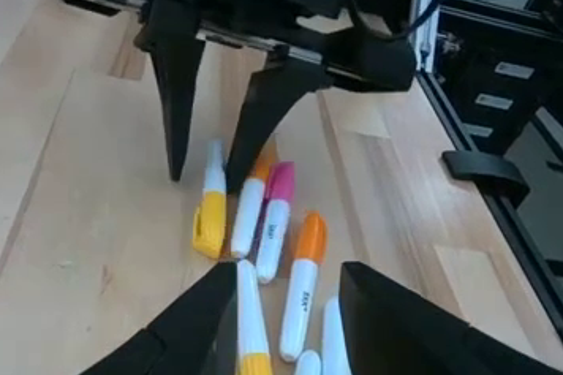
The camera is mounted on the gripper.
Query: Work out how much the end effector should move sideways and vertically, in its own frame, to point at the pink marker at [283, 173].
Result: Right 0.010 m, then down 0.031 m.
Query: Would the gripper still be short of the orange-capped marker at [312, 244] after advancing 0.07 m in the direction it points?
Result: Yes.
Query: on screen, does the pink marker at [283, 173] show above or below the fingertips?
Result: Above.
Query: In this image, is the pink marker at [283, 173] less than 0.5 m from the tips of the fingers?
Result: Yes.
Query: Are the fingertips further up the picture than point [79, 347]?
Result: Yes.
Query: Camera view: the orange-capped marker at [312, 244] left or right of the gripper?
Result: Right.
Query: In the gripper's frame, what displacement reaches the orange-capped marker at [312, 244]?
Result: Right 0.022 m, then down 0.053 m, then forward 0.135 m.
